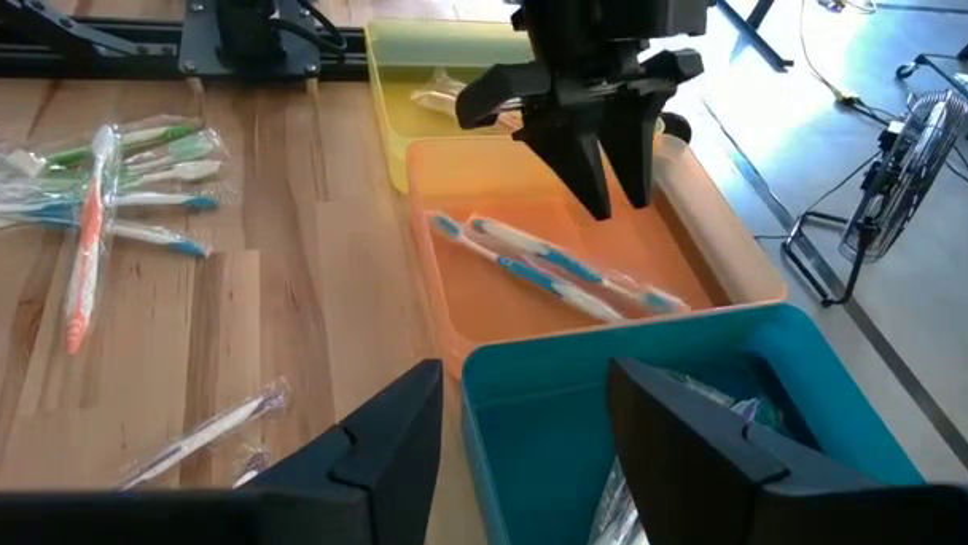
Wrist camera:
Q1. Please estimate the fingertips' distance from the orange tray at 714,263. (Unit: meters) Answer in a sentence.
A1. Distance from the claw tips to the orange tray at 714,263 is estimated at 0.380 meters.

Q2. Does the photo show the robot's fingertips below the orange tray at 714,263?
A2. Yes.

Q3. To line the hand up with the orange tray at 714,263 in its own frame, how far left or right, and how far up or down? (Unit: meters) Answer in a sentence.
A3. The gripper should go 0.184 meters to the right and 0.080 meters down.

